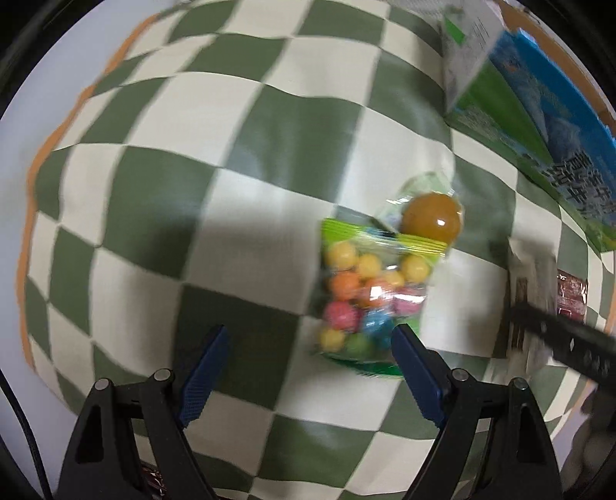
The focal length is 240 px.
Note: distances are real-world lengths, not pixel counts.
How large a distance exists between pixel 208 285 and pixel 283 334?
0.055m

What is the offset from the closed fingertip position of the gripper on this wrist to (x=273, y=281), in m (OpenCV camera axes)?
(-0.021, -0.023, 0.007)

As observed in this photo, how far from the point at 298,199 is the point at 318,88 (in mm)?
91

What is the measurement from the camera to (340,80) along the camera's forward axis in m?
0.138

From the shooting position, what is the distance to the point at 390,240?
0.127 metres

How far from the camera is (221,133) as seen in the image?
13.2 cm

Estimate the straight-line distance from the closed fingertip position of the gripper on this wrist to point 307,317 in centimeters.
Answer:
0.8

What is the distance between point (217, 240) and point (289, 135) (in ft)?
0.264

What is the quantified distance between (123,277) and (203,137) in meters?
0.110

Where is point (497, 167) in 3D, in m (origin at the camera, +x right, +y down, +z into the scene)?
(0.161, -0.080, 0.142)

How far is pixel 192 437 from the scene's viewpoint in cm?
12.5

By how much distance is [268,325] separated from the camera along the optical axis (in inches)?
5.42

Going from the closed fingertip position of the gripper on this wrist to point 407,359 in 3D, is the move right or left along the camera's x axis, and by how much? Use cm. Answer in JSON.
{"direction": "right", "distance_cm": 4.3}

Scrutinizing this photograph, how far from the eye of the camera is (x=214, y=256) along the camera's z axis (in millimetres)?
134

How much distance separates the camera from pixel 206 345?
0.091 m

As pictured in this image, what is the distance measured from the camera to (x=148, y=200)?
12.7cm

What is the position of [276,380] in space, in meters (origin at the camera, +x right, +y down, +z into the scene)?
(-0.021, 0.077, 0.137)

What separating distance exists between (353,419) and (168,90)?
0.955 ft

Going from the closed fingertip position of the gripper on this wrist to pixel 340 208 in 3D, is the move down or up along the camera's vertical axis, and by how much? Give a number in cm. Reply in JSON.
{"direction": "up", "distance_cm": 6.6}

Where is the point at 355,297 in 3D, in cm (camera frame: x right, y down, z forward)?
(2.5, 2.0, 12.5)

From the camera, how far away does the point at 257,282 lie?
13.7 centimetres

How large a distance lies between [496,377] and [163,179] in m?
0.300
